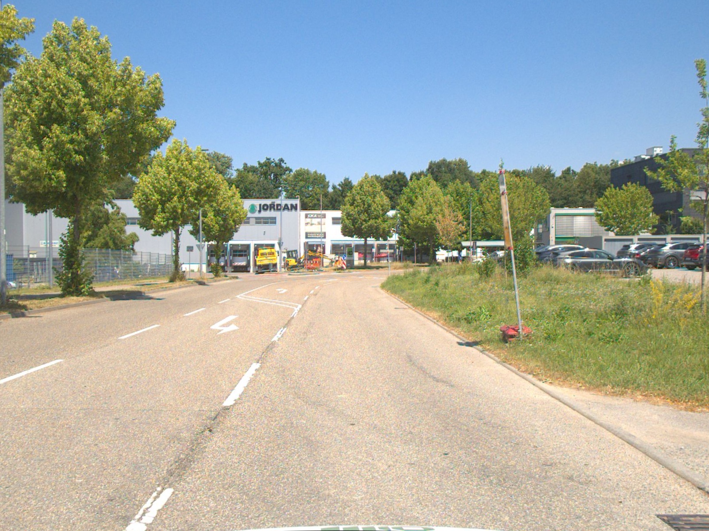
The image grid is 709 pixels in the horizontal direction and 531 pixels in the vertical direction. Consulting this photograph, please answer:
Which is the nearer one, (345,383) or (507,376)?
(345,383)

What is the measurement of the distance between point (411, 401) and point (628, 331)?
17.6 ft

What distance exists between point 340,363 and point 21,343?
597 cm

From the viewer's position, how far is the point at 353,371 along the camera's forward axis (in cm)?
991

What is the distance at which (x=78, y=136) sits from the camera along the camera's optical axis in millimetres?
21971

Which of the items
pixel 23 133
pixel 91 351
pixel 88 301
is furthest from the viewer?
pixel 88 301

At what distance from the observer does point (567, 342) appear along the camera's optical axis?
1157 cm

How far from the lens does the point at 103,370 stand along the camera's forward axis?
9.77 m

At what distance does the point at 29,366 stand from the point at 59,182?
1300 cm

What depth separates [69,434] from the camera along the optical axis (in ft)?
20.5

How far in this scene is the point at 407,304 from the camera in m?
25.8

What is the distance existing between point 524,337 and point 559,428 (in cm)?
579

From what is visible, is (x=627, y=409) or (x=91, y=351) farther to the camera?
(x=91, y=351)

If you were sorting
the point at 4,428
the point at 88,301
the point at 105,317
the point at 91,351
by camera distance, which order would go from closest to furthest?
the point at 4,428
the point at 91,351
the point at 105,317
the point at 88,301

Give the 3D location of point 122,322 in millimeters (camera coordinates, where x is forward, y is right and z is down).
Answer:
(17105, -5591, 1320)

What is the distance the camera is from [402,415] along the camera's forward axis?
7.17 metres

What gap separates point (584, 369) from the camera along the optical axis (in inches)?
369

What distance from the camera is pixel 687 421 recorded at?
22.7ft

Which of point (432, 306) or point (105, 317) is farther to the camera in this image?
point (432, 306)

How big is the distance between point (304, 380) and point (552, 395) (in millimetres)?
3046

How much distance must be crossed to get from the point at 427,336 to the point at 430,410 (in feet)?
24.3

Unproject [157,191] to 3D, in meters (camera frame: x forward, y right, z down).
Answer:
(38.55, -10.67, -3.83)

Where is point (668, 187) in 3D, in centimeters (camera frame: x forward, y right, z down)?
(1331, 578, -137)
